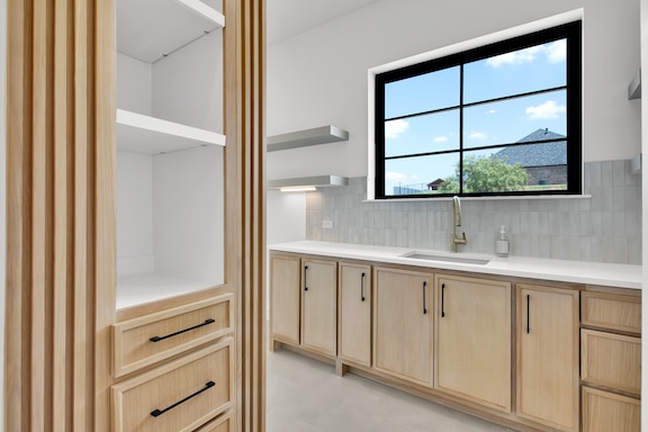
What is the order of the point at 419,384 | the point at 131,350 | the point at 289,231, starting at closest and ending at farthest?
the point at 131,350, the point at 419,384, the point at 289,231

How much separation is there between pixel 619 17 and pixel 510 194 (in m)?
1.17

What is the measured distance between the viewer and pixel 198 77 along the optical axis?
3.93 ft

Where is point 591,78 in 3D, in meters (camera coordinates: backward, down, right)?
(-1.96, -0.85, 1.65)

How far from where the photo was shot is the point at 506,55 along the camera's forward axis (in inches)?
93.3

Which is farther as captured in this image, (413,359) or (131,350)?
(413,359)

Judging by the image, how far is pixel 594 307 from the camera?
60.8 inches

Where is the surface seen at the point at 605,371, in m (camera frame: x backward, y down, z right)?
(-1.52, 0.74, 1.33)

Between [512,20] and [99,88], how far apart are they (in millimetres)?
2579

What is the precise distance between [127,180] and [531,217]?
2364 mm

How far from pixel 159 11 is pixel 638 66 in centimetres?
248

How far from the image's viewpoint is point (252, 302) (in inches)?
47.1

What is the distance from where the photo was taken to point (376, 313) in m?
2.28

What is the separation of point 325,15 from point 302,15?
225 mm

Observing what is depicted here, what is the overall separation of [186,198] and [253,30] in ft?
2.16

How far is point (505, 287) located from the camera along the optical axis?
70.3 inches

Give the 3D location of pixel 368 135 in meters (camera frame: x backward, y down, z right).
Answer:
(-2.92, -0.73, 0.40)

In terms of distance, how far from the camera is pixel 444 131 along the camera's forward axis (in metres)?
2.66

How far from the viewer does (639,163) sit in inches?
63.4

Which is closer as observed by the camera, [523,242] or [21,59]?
[21,59]

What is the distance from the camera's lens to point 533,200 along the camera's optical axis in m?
2.17

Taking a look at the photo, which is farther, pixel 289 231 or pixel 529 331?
pixel 289 231

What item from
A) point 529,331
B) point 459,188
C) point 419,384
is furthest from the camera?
point 459,188
